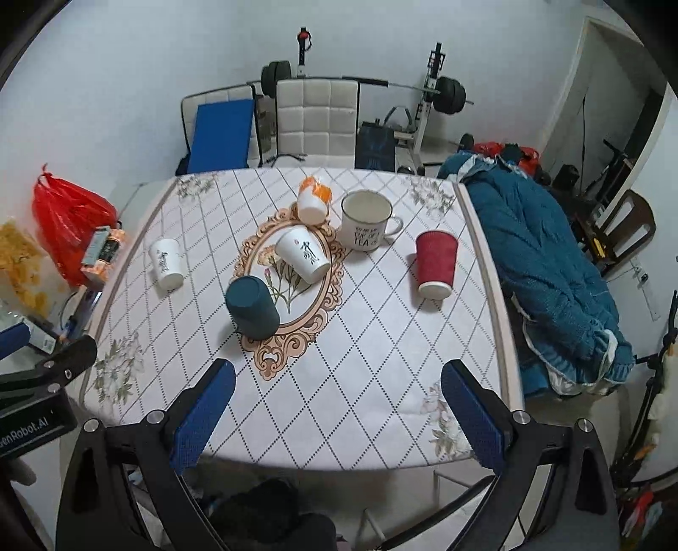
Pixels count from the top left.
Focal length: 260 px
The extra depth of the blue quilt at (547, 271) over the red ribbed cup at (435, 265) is 0.473 m.
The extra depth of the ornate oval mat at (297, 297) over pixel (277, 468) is 0.146 m.
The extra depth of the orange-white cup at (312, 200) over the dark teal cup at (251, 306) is 0.164 m.
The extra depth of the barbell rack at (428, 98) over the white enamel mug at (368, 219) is 1.079 m.
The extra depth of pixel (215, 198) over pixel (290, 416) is 0.236 m.
